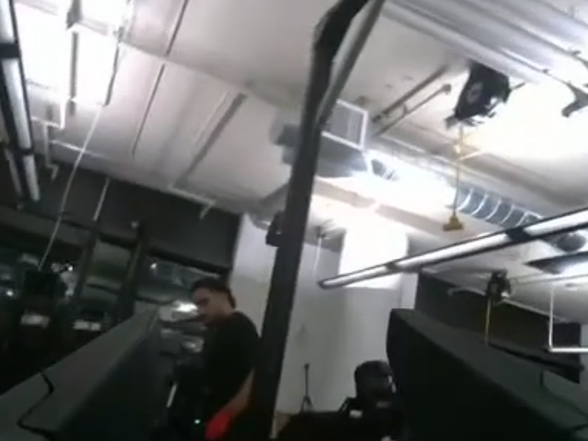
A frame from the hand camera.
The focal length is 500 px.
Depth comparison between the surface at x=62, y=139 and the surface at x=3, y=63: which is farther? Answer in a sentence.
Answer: The surface at x=62, y=139 is further.
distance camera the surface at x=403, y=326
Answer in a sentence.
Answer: The surface at x=403, y=326 sits about 0.10 m away.
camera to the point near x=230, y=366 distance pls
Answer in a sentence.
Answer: Its depth is about 2.21 m.
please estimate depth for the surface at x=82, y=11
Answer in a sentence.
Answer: It's about 2.87 m away.
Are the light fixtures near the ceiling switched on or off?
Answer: Switched on.
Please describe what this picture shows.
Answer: The picture shows a tilted, upward view of an industrial-style indoor space with exposed ceiling ducts and lights, a dark pole in the foreground, and a person in dark clothing below, framed by two dark gripper jaws.
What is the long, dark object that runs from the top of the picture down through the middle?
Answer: It is a dark pole or post.
